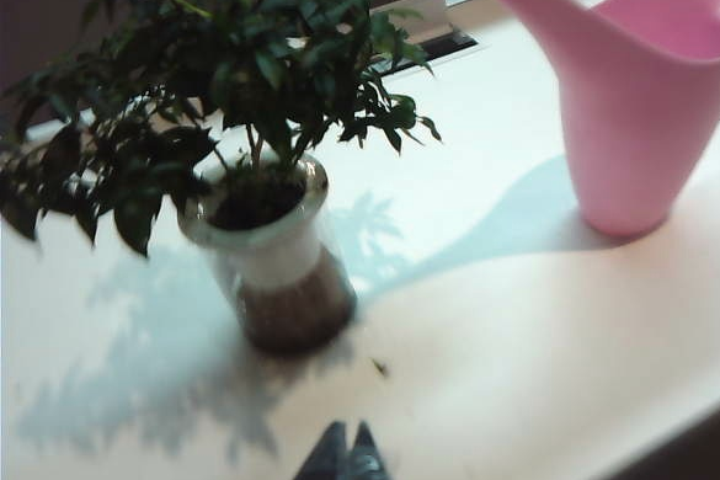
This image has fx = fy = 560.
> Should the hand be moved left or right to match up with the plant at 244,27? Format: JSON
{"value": "left"}
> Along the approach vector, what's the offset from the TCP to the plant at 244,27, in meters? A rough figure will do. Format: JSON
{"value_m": 0.27}
